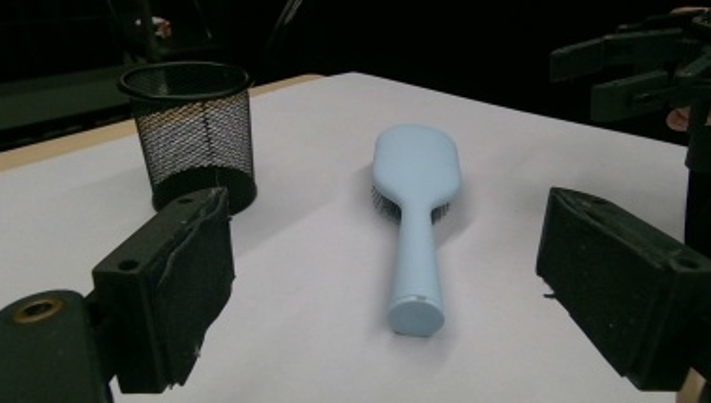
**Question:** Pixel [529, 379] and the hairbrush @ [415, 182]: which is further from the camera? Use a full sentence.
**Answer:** In this photo, of pixel [529, 379] and the hairbrush @ [415, 182], the more distant one is the hairbrush @ [415, 182].

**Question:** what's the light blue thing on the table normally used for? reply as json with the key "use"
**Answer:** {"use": "brushing hair"}

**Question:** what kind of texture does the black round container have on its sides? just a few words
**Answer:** open wire mesh

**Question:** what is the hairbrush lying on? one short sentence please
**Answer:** the hairbrush is lying on a white tabletop.

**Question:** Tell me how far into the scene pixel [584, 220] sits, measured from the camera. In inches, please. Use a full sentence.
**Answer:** From the look of it, pixel [584, 220] is 3.4 inches from the camera.

